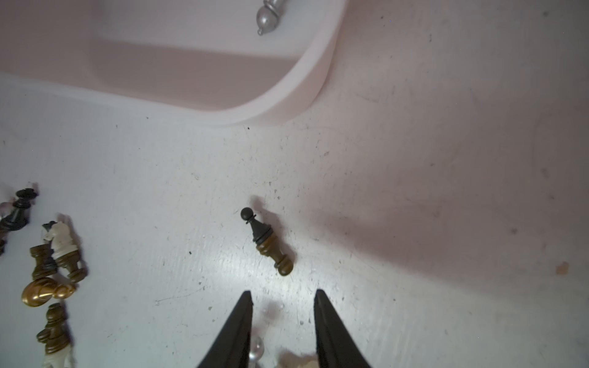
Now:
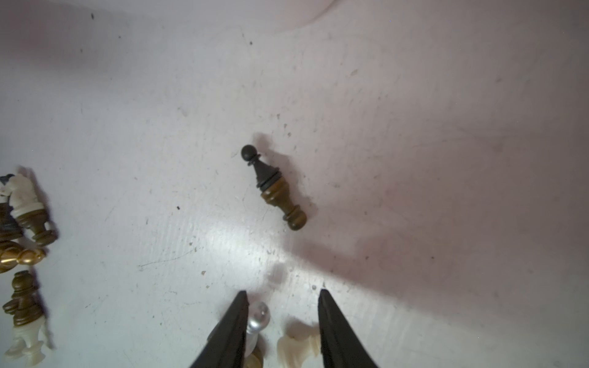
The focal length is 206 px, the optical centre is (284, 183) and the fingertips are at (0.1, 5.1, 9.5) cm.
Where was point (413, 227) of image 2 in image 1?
[378, 275]
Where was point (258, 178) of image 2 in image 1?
[254, 234]
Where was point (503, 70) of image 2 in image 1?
[435, 157]
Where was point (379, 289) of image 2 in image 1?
[354, 325]
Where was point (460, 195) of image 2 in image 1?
[411, 250]
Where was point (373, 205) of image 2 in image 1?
[345, 256]
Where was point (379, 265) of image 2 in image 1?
[353, 305]
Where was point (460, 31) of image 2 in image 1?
[401, 128]
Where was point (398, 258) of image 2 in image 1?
[367, 299]
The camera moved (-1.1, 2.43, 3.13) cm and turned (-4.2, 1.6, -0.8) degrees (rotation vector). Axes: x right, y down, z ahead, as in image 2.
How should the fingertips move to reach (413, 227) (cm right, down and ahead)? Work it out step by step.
Same point in image 1: (378, 275)
Lens distortion: small
Corrected for the turn = (378, 275) rotated by (4.2, -1.6, 0.8) degrees = (367, 258)
Disparity in x = 367 - 413 = -46 px
Pixels from centre = 367 - 284 = 83 px
Depth = (focal length · move right - pixels from centre · move ahead) / disparity = (206 · (-1.1) - 83 · 3.13) / (-46) = (-226.6 - 259.79) / (-46) = -486.39 / (-46) = 10.6 cm
Right of the camera ≈ 6.7 cm
Down from the camera ≈ 2.1 cm
Offset = (right, down, depth) - fingertips = (6.7, 2.1, 10.6) - (0.1, 5.1, 9.5) = (6.6, -3.0, 1.1) cm
Between the fingers? no
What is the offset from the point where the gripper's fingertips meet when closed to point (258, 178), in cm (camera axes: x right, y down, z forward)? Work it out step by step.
Same point in image 1: (254, 234)
Lens distortion: small, but non-square pixels can throw off triangulation
Estimated depth ≈ 11.1 cm
Right of the camera = (x - centre x) · depth / focal length = (258 - 284) · 11.1 / 206 = -1.4 cm
Down from the camera = (y - centre y) · depth / focal length = (178 - 183) · 11.1 / 206 = -0.3 cm
Offset = (right, down, depth) - fingertips = (-1.4, -0.3, 11.1) - (0.1, 5.1, 9.5) = (-1.5, -5.4, 1.6) cm
Between the fingers? no
